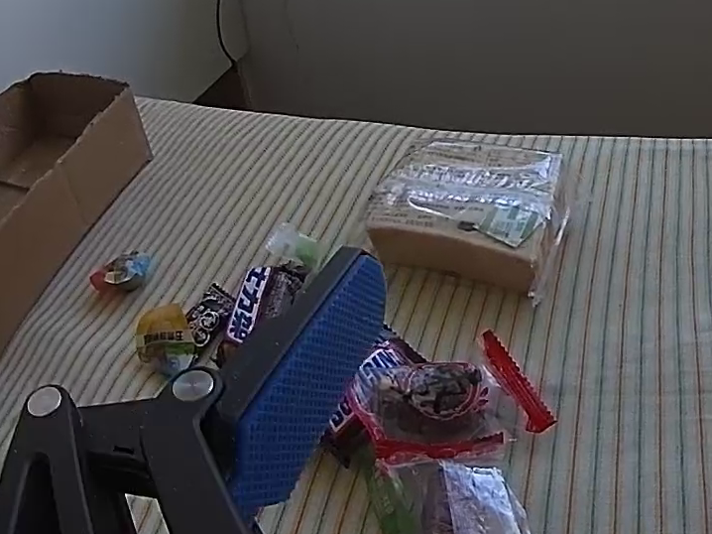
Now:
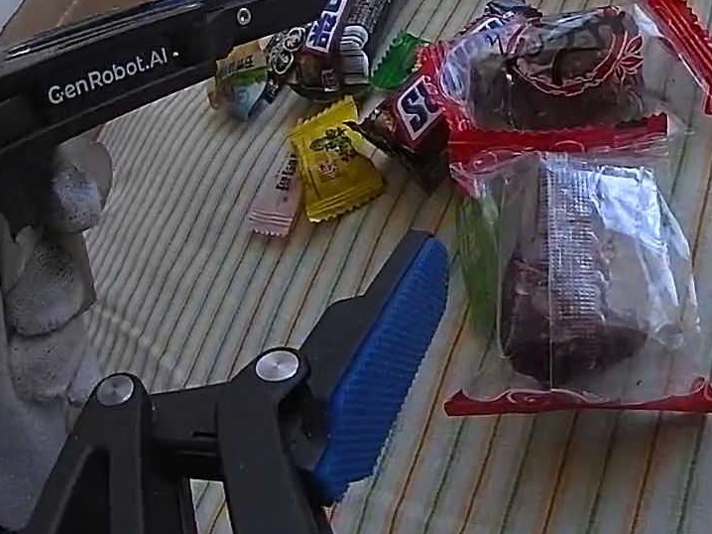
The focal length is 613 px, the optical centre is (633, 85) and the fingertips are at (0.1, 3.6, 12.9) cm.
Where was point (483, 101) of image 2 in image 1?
[386, 415]
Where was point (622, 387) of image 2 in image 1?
out of view
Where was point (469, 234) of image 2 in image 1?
[383, 496]
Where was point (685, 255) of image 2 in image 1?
[522, 515]
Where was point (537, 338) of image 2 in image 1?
out of view
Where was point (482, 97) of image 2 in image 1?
[386, 413]
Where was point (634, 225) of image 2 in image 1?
[494, 500]
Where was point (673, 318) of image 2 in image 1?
out of view
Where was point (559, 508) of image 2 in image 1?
out of view
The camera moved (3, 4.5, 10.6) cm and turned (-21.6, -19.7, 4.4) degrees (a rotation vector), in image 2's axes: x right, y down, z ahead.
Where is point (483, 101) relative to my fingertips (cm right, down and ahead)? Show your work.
Same point in image 1: (386, 415)
Lens distortion: too large to triangulate
Depth by eye ≈ 16.3 cm
Right of the camera = (x - centre x) × depth / focal length = (483 - 633) × 16.3 / 613 = -4.0 cm
Down from the camera = (y - centre y) × depth / focal length = (101 - 85) × 16.3 / 613 = 0.4 cm
From the fingertips = (right, down, depth) - fingertips = (-4.0, 0.4, 16.3) - (0.1, 3.6, 12.9) = (-4.1, -3.2, 3.4) cm
Between the fingers? no
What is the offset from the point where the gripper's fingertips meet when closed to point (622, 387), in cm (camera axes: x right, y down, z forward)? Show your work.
Same point in image 1: out of view, so can't triangulate
Depth by eye ≈ 11.0 cm
Right of the camera ≈ -0.2 cm
Down from the camera ≈ 5.9 cm
From the fingertips = (right, down, depth) - fingertips = (-0.2, 5.9, 11.0) - (0.1, 3.6, 12.9) = (-0.3, 2.3, -1.9) cm
Between the fingers? maybe
